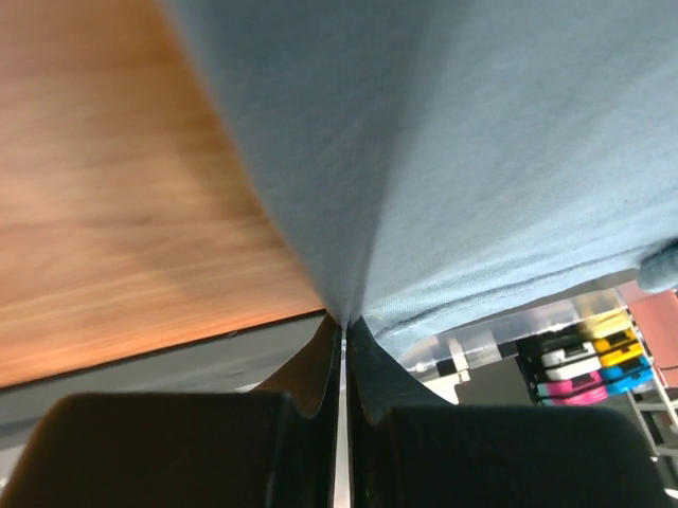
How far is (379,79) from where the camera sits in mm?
48

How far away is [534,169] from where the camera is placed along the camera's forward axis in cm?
7.9

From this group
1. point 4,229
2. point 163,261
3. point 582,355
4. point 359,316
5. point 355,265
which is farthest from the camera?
point 582,355

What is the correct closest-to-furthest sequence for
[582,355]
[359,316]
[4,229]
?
[4,229], [359,316], [582,355]

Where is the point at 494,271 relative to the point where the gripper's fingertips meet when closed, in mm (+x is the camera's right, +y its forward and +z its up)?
(55, 0, 15)

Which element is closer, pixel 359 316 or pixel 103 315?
pixel 103 315

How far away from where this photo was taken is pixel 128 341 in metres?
0.12

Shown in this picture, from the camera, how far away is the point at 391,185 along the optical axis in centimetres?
7.1

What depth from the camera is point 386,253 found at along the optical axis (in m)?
0.10

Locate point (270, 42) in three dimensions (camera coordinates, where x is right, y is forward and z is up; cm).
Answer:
(-0.7, 4.0, 2.1)

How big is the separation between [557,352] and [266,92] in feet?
12.98

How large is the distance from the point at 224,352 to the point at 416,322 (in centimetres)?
7.8

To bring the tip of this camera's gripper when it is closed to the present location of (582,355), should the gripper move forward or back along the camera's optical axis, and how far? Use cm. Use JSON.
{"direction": "forward", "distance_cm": 327.3}

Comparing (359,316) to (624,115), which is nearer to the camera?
(624,115)

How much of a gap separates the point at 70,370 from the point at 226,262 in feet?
0.30

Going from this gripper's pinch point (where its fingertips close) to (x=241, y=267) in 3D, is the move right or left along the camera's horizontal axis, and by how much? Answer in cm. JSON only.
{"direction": "left", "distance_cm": 2.2}

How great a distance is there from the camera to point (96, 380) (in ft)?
0.47

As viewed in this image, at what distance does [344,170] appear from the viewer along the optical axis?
0.209ft

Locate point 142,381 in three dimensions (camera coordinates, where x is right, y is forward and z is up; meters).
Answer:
(-0.075, 0.152, -0.046)

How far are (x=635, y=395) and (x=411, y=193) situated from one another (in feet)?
15.30

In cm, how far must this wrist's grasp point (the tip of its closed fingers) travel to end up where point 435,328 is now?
5.4

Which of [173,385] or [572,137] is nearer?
[572,137]

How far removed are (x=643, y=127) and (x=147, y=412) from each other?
0.09m

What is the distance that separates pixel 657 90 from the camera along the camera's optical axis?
0.06 m

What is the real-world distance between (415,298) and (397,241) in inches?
2.43

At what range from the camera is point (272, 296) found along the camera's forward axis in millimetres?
119

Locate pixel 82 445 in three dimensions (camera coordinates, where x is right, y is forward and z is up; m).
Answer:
(-0.020, 0.031, -0.014)
